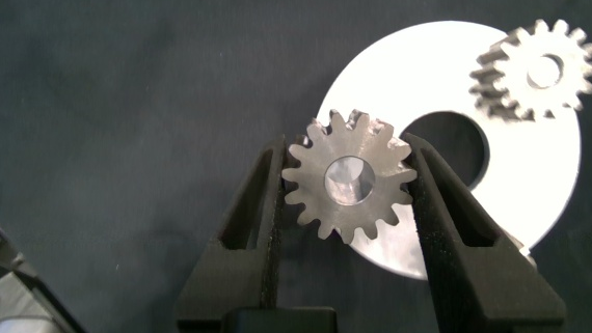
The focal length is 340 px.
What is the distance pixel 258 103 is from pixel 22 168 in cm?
16.2

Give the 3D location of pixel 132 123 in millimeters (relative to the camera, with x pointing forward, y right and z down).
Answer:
(206, -98, -26)

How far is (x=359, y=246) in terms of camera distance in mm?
187

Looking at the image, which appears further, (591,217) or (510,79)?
(591,217)

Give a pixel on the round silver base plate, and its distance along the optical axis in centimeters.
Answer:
(515, 198), 16.9 centimeters

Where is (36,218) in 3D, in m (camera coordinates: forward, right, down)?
(0.229, -0.170, 0.034)

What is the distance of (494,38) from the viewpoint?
156 mm

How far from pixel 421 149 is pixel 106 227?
0.20 metres

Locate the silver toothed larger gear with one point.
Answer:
[346, 177]

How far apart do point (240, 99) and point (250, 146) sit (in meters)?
0.03

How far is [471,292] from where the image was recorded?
6.7 centimetres

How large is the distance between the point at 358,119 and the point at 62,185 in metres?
0.21

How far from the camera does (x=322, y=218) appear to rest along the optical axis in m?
0.11

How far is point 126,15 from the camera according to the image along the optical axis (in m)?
0.20

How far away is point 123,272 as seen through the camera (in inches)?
8.86

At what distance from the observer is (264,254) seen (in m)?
0.07

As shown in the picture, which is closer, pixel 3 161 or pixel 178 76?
pixel 178 76

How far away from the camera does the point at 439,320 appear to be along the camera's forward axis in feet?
0.28

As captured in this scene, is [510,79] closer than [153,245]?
Yes
